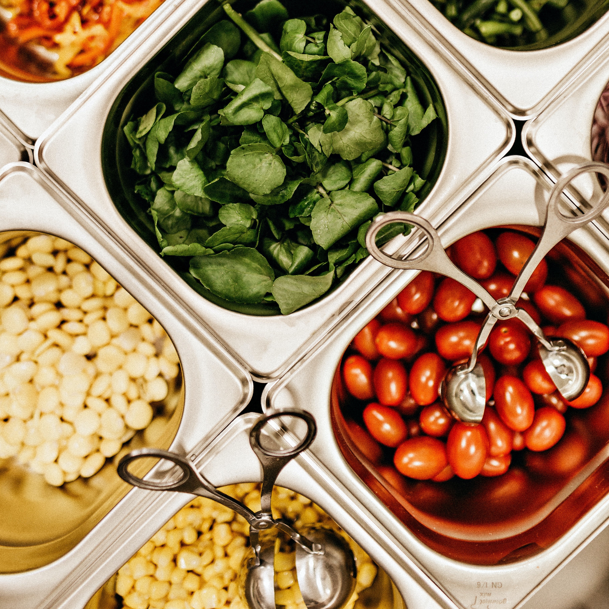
Q: does the camera sit more than 10 centimeters from the shiny metal handle seen at (183, 482)
A: yep
Q: quick check: the watercress leaves seen at (256, 168) or the cherry tomato seen at (519, 256) closer to cam?
A: the watercress leaves
Q: What's the range from the camera to the leaf stem seen at (250, 32)?
A: approx. 31.7 centimeters
Q: Measure how far the cherry tomato seen at (519, 256) and the watercress leaves seen at (256, 168) are from each other.
A: approx. 15.1 centimeters
Q: Estimate the distance between the camera and the spot at pixel (196, 219).
A: approx. 33.0 centimeters
Q: I'd like to know the distance between the spot at pixel (253, 337) and the leaf stem seen at (250, 32).
A: approx. 15.7 centimeters
